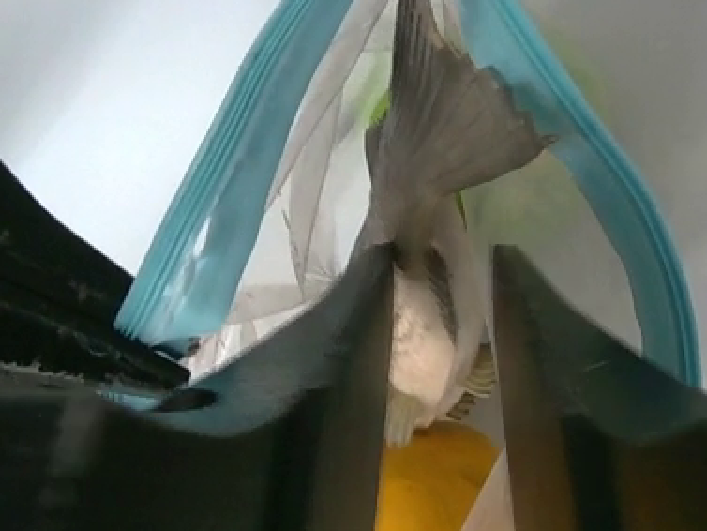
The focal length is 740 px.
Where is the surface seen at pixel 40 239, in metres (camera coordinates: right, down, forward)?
(-0.041, -0.004, 0.103)

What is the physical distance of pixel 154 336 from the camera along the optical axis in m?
0.12

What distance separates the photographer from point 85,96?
1.174 feet

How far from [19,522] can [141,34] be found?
13.16 inches

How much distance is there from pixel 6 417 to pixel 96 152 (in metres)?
0.34

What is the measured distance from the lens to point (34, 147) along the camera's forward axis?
37.8 centimetres

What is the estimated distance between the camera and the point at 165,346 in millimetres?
127

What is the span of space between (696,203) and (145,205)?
23.2 centimetres

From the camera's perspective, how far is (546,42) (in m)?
0.24

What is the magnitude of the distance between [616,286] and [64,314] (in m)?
0.16

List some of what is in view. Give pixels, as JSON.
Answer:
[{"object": "fish", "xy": [441, 132]}]

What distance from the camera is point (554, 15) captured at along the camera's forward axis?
23.6 cm

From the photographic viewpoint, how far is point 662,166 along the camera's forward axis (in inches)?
8.73

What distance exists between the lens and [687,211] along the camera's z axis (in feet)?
0.72

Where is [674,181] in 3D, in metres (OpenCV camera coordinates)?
(0.100, -0.027, 0.220)

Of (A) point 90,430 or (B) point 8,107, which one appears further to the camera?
(B) point 8,107
